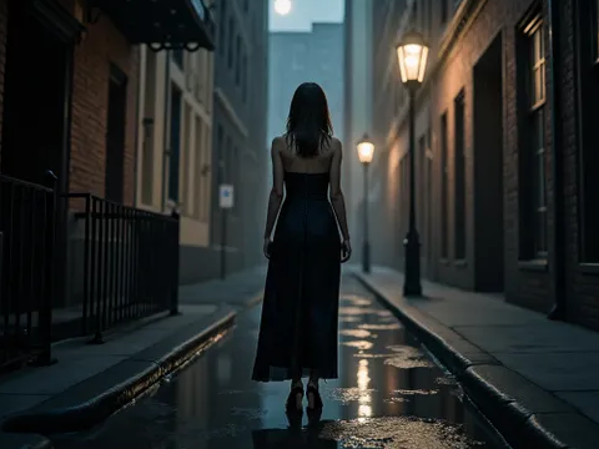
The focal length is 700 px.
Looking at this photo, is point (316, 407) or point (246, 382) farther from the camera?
point (246, 382)

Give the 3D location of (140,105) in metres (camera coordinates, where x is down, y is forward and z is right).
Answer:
(-2.00, 11.71, -2.67)

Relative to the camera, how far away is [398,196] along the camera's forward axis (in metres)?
26.6

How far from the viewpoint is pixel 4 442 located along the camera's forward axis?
282 centimetres

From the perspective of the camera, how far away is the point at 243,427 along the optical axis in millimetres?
3626

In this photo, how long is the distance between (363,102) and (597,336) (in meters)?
41.3

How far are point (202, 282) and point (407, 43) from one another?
8.27 meters

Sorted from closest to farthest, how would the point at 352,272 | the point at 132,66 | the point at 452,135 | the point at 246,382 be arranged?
the point at 246,382 < the point at 132,66 < the point at 452,135 < the point at 352,272

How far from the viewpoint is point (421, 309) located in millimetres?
9298

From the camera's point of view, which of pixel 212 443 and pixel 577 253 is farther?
pixel 577 253

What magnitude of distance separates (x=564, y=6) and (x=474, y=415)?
540 cm

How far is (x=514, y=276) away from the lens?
375 inches

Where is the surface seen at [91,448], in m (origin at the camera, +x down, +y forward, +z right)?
(1.04, 3.23, -0.96)

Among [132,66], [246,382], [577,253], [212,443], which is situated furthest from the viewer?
[132,66]

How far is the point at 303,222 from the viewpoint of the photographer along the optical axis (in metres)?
4.10

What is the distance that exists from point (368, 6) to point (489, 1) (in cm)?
3317

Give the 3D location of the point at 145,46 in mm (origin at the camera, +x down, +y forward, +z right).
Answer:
(-3057, 12016, -2650)

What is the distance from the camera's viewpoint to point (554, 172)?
7.65 meters

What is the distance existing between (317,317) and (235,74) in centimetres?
2148

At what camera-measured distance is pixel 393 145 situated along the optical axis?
2895cm

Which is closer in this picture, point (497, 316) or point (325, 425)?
point (325, 425)

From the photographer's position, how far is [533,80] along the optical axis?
9.48m

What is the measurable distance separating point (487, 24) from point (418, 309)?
200 inches
